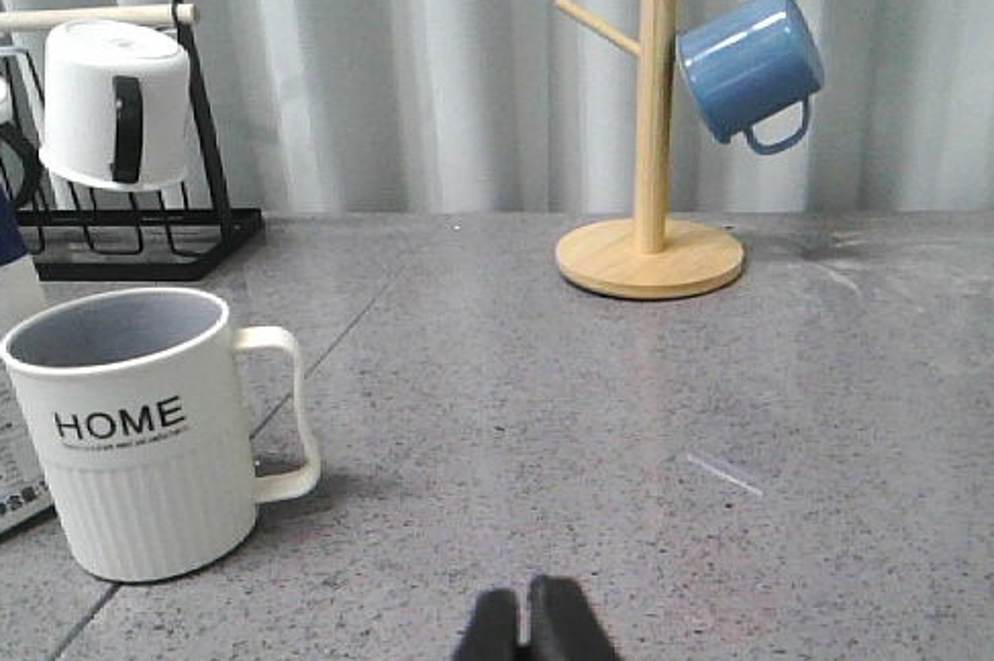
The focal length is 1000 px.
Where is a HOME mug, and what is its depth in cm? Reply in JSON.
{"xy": [125, 380], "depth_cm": 35.4}
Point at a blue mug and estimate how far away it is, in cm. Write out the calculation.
Pixel: (752, 64)
Opposite edges: (699, 107), (817, 50)
Size in the image = √((817 - 699)² + (107 - 50)²) = 131 px
Actual size ≈ 7.3 cm
Distance from the camera = focal length · actual size / size in the image = 1000 · 7.3 / 131 = 55.7 cm
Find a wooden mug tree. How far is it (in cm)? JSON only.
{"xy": [641, 258], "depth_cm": 66.9}
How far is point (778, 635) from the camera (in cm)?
35.1
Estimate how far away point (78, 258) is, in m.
0.754
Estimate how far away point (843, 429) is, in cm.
47.7
